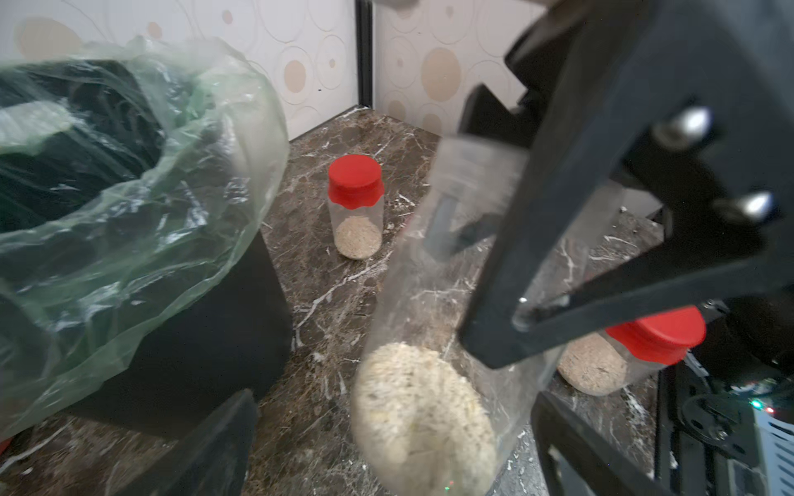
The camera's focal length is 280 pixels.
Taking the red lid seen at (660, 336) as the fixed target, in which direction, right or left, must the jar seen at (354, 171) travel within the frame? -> Right
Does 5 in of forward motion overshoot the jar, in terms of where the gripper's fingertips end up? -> No
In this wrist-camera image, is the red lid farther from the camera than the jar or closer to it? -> Closer
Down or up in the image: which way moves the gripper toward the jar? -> Up
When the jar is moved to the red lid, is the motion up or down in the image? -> Down
